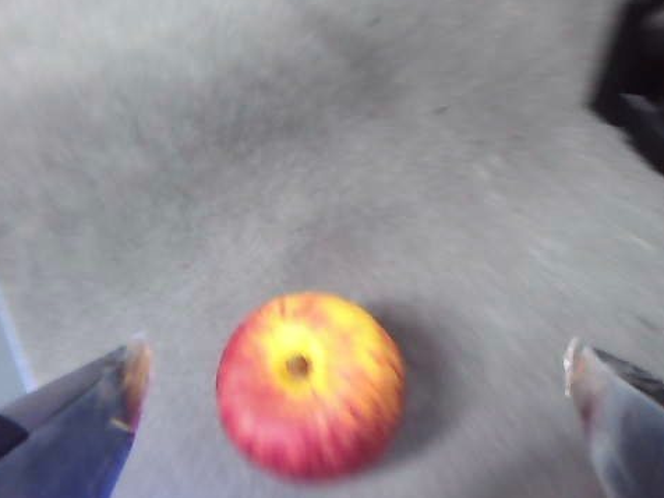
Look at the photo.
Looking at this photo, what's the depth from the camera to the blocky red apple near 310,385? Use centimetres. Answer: 22.4cm
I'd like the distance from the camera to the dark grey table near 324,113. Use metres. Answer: 0.353m
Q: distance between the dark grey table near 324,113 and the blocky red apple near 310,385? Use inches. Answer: 7.1in
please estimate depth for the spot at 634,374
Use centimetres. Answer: 9.5cm
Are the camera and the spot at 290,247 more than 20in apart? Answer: No
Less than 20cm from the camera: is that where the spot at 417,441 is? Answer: No
